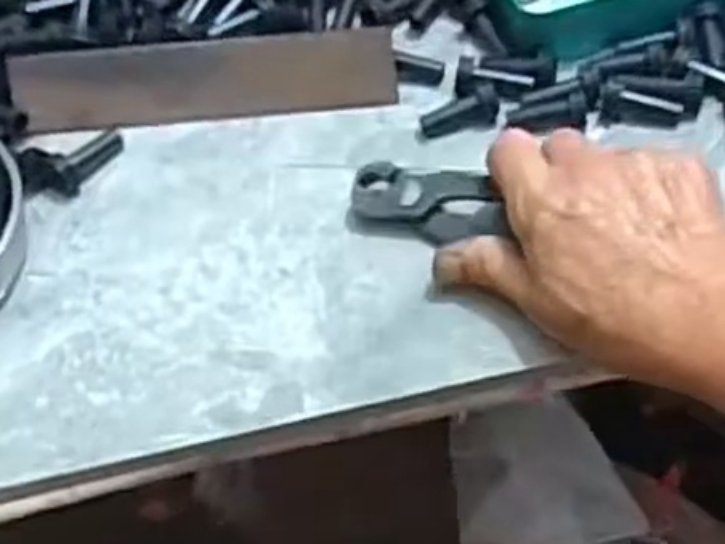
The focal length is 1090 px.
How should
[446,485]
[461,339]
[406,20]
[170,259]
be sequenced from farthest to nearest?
1. [446,485]
2. [406,20]
3. [170,259]
4. [461,339]

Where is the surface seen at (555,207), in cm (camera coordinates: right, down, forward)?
(7.5, -2.4, 41.4)

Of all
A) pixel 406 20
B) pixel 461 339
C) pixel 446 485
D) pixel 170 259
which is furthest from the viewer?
pixel 446 485

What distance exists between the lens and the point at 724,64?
1.749ft

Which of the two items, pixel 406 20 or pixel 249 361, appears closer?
pixel 249 361

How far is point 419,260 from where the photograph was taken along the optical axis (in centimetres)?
47.6

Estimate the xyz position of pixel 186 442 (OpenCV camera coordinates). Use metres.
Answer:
(-0.068, 0.067, 0.433)

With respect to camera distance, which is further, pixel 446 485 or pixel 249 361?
pixel 446 485

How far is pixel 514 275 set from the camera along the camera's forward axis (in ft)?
1.43

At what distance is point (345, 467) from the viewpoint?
3.728 feet

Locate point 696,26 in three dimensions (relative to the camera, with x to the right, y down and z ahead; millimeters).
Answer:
(167, -122, 533)

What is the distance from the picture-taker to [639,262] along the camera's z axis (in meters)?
0.39

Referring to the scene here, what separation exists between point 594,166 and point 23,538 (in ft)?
2.64

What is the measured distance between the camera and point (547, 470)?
3.859ft

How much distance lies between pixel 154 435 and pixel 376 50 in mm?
221

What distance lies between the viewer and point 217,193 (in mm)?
514

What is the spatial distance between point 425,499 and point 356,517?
0.246ft

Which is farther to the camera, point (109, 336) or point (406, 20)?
point (406, 20)

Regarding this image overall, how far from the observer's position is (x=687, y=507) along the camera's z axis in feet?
3.82

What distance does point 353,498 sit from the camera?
3.740 feet

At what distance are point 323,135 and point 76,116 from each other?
120 millimetres

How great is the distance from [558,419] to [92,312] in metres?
0.80

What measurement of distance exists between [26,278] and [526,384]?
22.2 centimetres
